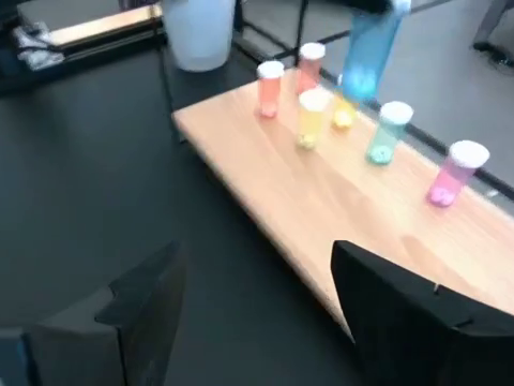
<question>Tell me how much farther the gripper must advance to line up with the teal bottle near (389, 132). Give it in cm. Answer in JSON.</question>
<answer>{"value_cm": 24.2}</answer>
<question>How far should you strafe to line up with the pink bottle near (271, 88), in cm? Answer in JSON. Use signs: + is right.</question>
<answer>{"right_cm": 4.3}</answer>
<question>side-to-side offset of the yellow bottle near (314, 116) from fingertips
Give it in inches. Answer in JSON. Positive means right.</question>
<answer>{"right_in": 3.2}</answer>
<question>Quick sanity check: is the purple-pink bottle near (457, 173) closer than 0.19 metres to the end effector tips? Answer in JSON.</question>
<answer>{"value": false}</answer>
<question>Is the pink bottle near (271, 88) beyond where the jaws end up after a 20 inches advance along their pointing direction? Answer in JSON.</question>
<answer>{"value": false}</answer>
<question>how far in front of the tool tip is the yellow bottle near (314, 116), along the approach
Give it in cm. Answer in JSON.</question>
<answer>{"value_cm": 26.4}</answer>
